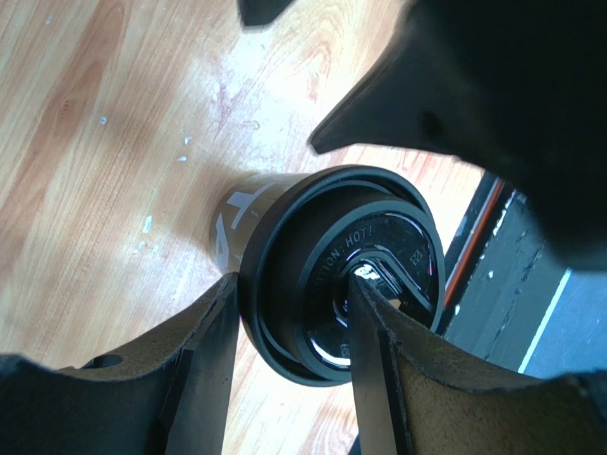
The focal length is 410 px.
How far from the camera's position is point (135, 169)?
0.661ft

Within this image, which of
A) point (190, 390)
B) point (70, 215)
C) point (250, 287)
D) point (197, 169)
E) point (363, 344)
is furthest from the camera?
point (197, 169)

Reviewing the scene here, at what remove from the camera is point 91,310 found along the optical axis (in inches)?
8.09

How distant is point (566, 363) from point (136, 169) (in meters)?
0.466

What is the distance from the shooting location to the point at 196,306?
106 mm

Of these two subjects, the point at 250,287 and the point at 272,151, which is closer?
the point at 250,287

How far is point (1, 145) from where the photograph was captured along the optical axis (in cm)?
17.4

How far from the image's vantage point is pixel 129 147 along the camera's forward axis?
0.650 feet

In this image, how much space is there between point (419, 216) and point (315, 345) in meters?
0.060

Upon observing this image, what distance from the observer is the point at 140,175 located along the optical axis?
203 mm

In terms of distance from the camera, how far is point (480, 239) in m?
0.341

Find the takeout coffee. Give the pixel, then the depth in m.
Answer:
[365, 237], 0.141 m

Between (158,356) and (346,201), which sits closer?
(158,356)

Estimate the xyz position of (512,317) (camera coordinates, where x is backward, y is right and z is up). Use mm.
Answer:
(-371, 188, -81)

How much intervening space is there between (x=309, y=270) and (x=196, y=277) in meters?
0.116

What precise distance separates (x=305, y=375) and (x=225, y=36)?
168mm

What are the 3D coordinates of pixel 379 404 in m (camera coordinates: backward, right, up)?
(-0.083, 0.015, -0.036)

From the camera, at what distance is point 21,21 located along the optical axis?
16.8 cm
